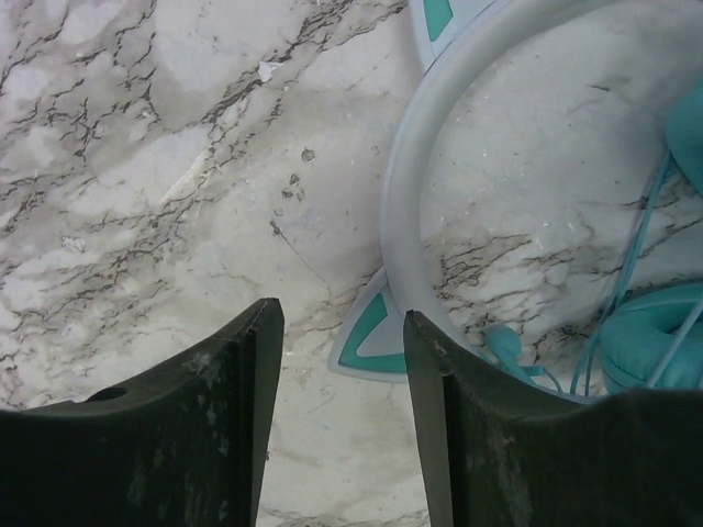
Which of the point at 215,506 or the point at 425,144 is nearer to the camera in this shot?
the point at 215,506

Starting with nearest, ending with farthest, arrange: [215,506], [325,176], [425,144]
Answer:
[215,506]
[425,144]
[325,176]

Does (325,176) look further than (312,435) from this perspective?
No

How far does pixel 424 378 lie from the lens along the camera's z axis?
0.336 feet

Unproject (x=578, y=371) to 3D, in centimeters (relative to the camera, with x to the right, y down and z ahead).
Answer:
(10.5, 4.9, 20.1)

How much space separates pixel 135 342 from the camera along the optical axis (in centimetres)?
21.6

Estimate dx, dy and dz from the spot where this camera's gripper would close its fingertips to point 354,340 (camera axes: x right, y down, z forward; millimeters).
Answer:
(6, 11, 31)

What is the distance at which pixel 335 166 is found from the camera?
185 millimetres

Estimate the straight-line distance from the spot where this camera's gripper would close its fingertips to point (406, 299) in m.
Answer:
0.041

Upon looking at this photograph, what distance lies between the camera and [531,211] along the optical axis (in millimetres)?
183

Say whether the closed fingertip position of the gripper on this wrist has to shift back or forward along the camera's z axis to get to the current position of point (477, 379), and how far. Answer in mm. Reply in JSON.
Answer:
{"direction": "back", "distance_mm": 64}

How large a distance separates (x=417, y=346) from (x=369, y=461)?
13.9 cm

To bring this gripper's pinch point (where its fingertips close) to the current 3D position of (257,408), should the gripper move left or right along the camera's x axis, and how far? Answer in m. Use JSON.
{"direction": "left", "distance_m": 0.020}

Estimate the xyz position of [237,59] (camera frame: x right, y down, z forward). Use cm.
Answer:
(-4.8, -8.5, 17.6)

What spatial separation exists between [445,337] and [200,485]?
0.067 metres

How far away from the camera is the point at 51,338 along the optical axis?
0.219m

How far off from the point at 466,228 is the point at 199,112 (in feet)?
0.411

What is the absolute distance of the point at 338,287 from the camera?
0.200 metres

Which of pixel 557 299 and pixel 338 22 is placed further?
pixel 557 299

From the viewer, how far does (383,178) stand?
0.603ft

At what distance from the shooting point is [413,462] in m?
0.223

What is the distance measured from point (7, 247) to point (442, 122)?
21.2cm

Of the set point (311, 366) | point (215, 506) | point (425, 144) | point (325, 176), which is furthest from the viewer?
point (311, 366)

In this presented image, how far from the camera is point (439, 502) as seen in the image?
0.083m

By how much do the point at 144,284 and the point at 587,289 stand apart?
0.206 metres

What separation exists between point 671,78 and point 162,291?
9.31 inches

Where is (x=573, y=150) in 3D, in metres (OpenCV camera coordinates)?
(0.090, -0.048, 0.176)
